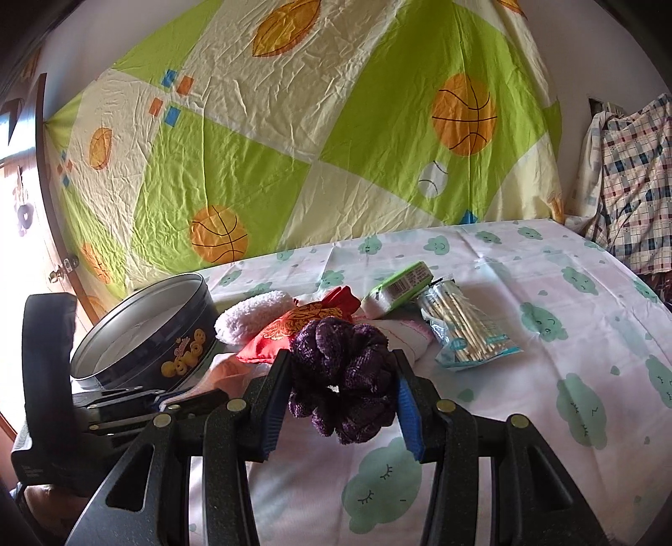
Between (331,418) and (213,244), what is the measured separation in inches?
20.93

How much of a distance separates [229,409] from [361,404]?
5.3cm

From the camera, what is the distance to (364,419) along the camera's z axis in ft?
0.316

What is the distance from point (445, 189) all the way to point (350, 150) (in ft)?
0.629

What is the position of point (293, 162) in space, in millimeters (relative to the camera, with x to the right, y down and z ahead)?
(-83, -231, 425)

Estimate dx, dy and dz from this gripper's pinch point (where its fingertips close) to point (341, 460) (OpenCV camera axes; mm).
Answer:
(1, 78, 17)

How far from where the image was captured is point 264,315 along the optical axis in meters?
0.199

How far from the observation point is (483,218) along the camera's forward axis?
17.60 inches

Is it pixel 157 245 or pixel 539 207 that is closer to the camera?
pixel 539 207

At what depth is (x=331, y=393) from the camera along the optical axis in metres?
0.109

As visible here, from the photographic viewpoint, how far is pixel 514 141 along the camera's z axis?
34.7 cm

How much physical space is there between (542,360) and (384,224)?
1.283ft

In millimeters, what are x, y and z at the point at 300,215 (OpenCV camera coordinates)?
(-78, -147, 498)

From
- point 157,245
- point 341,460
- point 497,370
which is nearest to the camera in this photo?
point 341,460

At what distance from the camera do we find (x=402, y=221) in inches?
18.99

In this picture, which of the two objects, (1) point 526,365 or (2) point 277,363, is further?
(1) point 526,365

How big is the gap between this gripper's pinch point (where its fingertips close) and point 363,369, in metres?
0.032

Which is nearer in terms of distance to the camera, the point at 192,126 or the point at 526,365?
the point at 526,365

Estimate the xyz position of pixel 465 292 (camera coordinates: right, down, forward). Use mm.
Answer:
(147, 4, 275)

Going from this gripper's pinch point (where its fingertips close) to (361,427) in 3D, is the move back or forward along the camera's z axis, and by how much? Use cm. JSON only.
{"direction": "back", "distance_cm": 3.2}

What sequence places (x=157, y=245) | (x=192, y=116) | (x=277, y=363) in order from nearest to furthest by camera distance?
(x=277, y=363) < (x=192, y=116) < (x=157, y=245)

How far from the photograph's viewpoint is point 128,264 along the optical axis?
0.573 meters

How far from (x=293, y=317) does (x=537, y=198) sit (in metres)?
0.509

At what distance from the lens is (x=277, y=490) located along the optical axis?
0.130m

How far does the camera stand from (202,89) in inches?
13.32

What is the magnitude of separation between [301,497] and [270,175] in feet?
1.576

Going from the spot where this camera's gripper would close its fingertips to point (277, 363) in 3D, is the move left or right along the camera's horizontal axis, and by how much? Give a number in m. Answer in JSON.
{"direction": "left", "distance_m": 0.027}
